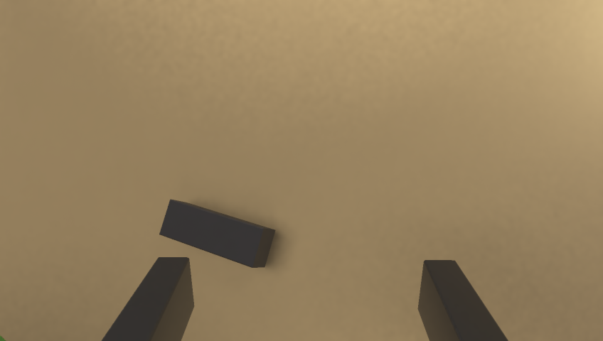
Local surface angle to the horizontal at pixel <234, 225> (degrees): 0
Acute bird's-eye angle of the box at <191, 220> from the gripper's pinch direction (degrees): 16
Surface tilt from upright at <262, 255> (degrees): 0
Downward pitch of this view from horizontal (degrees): 67
